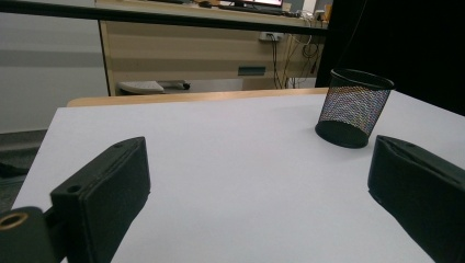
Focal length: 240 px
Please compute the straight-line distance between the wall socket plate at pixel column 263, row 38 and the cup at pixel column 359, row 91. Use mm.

1362

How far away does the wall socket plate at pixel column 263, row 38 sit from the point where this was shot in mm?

1561

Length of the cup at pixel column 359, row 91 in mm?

118

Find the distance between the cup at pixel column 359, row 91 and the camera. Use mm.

318

